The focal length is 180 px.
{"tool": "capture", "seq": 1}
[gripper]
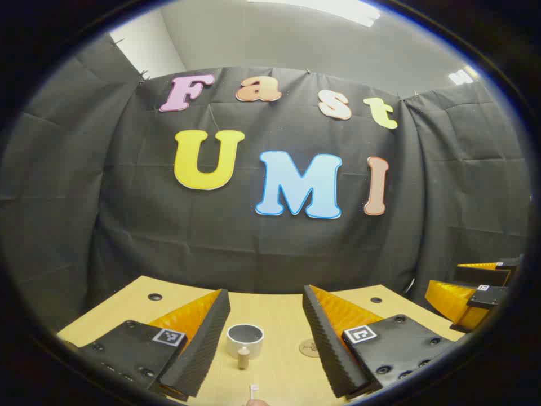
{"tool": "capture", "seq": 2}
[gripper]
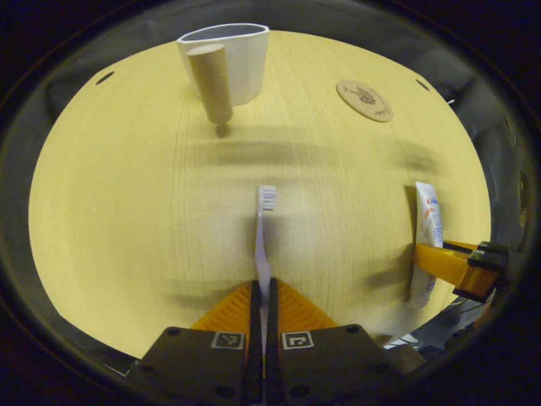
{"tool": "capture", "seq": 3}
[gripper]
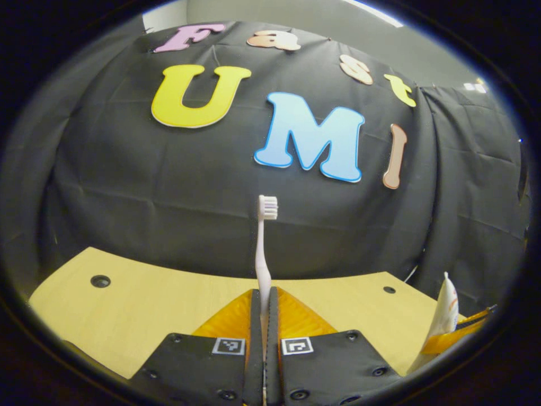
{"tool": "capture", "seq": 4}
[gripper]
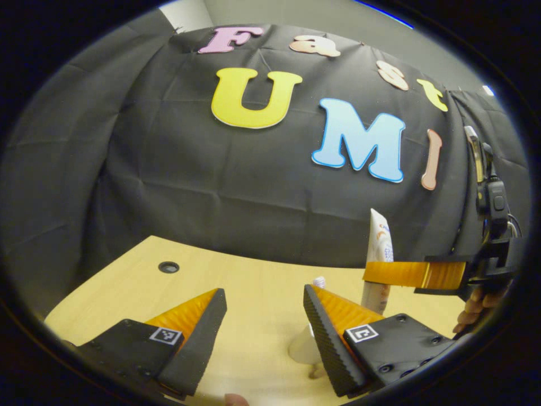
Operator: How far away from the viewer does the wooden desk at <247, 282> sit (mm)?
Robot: About 423 mm
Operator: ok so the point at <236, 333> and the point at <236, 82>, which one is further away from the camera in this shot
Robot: The point at <236, 82>
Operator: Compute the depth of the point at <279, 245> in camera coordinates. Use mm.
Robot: About 667 mm
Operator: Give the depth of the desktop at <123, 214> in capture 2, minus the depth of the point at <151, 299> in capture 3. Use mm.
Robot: -157 mm
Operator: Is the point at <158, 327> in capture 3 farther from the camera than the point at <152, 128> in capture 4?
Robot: No
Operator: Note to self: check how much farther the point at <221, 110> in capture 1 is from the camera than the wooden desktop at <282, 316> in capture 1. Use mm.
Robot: About 269 mm
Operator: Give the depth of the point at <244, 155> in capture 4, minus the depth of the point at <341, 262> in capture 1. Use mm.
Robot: -128 mm
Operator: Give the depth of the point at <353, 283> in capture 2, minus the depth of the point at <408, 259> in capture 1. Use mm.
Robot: -635 mm
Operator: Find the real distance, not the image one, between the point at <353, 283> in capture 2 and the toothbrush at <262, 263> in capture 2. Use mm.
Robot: About 85 mm
